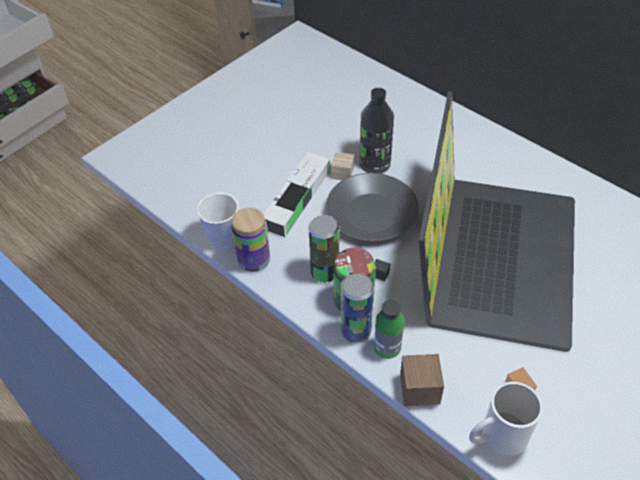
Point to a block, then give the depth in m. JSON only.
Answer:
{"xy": [382, 269], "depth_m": 1.326}

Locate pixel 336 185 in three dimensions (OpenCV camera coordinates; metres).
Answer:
(0.033, -0.108, 1.470)

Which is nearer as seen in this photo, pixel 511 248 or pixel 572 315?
pixel 572 315

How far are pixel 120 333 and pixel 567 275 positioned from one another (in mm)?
1328

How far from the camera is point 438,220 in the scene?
126.7cm

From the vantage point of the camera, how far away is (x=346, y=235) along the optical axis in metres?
1.417

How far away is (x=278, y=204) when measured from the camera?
56.06 inches

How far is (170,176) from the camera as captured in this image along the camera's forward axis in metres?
1.531

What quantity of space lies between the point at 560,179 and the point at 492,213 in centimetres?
18.6

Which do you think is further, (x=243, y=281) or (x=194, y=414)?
(x=194, y=414)

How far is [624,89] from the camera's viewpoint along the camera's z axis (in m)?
1.342

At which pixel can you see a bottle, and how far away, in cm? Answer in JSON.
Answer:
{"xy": [389, 330], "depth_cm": 117.7}

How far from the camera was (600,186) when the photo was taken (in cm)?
148.6

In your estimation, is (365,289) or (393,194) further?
(393,194)

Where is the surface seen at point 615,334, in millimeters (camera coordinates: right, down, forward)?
(505, 162, 1262)

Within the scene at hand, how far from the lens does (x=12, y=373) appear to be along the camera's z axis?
1.414 meters

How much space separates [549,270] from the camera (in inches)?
52.67

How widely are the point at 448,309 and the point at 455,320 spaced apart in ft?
0.082

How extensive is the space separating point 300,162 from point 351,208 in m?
0.145
